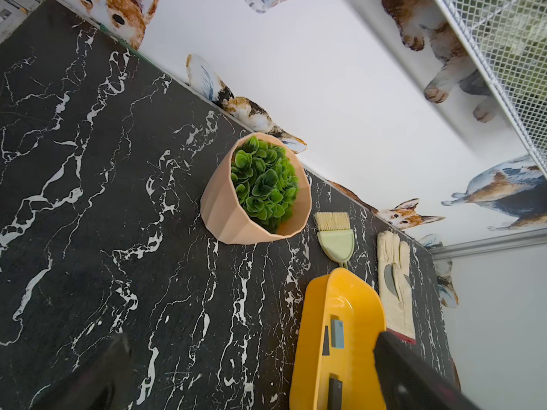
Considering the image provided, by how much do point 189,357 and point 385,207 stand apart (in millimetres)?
623

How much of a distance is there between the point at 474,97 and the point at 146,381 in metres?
0.614

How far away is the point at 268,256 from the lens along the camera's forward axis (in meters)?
0.439

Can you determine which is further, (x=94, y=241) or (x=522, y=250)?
(x=522, y=250)

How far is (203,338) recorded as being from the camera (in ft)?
1.082

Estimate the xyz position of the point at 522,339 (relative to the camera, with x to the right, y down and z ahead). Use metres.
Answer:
(0.638, 0.326, 0.701)

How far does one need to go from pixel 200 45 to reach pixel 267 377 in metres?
0.495

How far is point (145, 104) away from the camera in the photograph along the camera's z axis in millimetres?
374

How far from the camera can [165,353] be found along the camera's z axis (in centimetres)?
29.6

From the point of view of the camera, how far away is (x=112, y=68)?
358 millimetres

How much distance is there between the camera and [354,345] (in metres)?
0.483

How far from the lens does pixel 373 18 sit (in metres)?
0.356

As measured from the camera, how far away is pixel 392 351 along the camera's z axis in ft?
0.294

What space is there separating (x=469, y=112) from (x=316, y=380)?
0.482 meters

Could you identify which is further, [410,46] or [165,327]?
[410,46]

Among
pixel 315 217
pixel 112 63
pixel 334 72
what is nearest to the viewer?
pixel 112 63

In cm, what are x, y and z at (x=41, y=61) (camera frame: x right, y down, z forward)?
(-29.7, -17.2, 30.0)

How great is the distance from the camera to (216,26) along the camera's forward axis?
1.241 feet

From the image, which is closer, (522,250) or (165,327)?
(165,327)

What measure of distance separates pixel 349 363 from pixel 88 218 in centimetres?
47.5

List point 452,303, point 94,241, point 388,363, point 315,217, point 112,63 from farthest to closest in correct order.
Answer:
point 452,303
point 315,217
point 112,63
point 94,241
point 388,363

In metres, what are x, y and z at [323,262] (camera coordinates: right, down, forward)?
(0.101, 0.109, 0.526)

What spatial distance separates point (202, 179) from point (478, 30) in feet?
1.166
